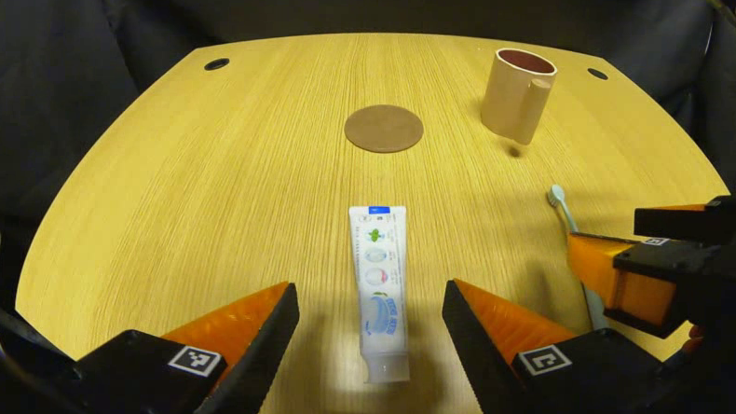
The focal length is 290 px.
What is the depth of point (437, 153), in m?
0.28
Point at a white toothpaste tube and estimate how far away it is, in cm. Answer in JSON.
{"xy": [378, 289], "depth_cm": 16.7}
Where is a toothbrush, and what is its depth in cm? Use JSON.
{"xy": [563, 205], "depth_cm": 22.4}
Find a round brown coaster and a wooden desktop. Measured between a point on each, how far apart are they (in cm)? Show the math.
Round brown coaster: pixel (384, 128), depth ≈ 30.7 cm
Wooden desktop: pixel (229, 200), depth ≈ 23.7 cm
Difference across the image ≈ 16.0 cm
Depth difference = 30.7 - 23.7 = 7.0 cm
Straight-line distance = √(difference across the image² + depth difference²) = √(16.0² + 7.0²) = 17.5 cm
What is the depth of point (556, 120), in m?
0.33
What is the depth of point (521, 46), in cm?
53.7
